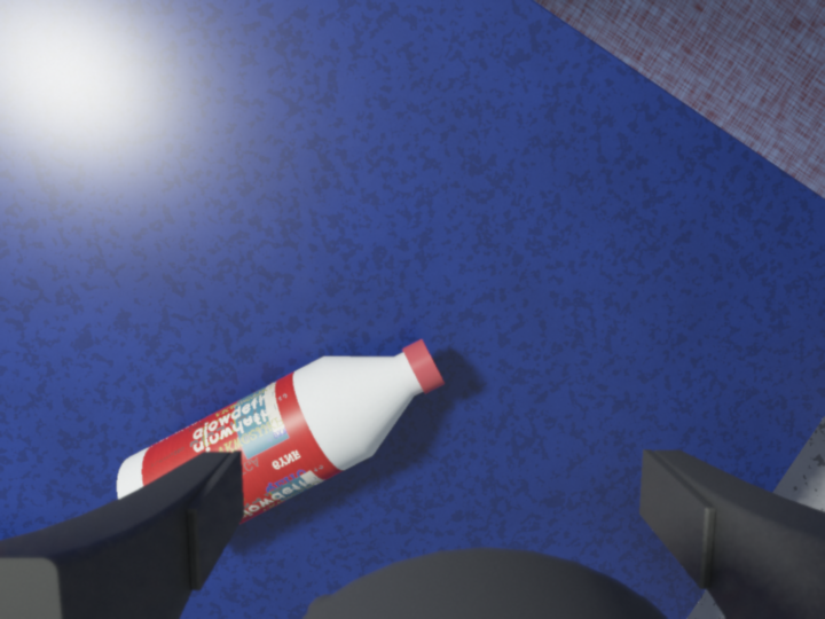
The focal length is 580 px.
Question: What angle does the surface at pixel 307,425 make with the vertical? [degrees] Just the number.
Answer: 74

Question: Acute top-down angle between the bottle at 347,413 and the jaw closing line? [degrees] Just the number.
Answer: 27

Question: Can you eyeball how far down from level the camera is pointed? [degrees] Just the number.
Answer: 79

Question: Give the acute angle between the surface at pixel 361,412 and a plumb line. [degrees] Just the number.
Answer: 62

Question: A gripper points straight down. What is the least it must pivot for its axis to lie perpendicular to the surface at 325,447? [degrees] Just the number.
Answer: 11

